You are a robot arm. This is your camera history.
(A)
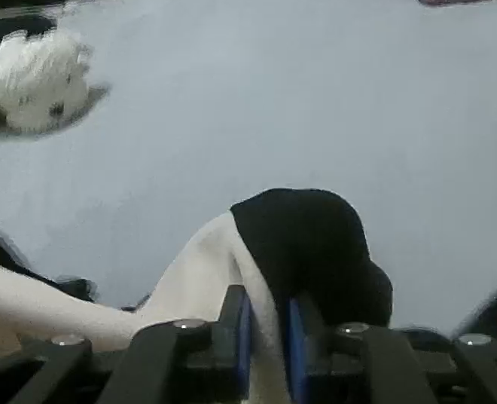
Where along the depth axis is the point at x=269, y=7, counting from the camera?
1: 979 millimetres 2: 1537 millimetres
1
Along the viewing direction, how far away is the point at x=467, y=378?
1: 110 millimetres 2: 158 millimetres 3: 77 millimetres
3
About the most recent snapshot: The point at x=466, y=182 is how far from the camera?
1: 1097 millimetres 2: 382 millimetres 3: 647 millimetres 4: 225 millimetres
2
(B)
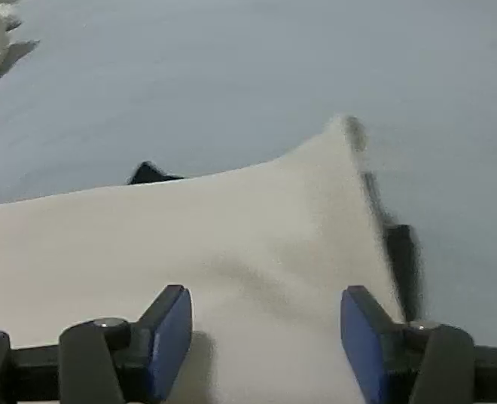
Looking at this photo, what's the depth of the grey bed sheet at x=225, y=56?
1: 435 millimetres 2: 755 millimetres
1
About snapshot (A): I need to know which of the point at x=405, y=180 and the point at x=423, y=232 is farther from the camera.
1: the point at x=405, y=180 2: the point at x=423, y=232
1
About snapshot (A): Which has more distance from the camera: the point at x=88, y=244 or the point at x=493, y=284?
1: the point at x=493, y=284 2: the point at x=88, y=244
2
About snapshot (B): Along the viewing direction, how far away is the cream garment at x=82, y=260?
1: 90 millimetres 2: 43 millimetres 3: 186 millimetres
3
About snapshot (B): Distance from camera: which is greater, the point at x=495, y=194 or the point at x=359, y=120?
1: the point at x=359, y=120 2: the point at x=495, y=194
1
